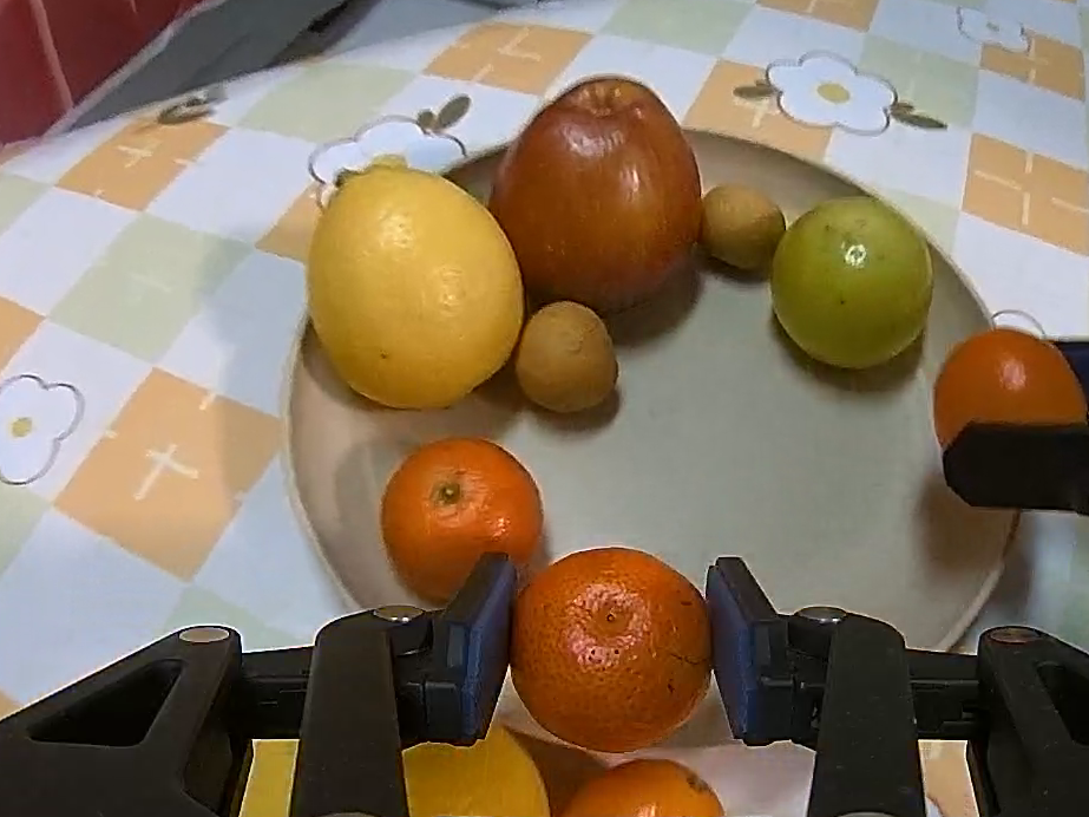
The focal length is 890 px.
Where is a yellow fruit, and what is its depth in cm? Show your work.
Location: (418, 307)
Opposite edges: (415, 170), (415, 407)
Size in pixels = 407 - 170 = 237 px
Physical size ≈ 6.0 cm
Distance from the camera = focal length · physical size / size in pixels = 890 · 6.0 / 237 = 22.5 cm
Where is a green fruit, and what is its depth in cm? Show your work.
Location: (850, 280)
Opposite edges: (851, 197), (851, 367)
Size in pixels = 367 - 197 = 170 px
Physical size ≈ 4.8 cm
Distance from the camera = focal length · physical size / size in pixels = 890 · 4.8 / 170 = 25.1 cm
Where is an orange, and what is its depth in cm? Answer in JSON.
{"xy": [608, 653], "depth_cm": 13.8}
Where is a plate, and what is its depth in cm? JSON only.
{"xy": [732, 445], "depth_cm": 24.0}
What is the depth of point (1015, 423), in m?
0.171
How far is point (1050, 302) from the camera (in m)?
0.283
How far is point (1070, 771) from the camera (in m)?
0.063
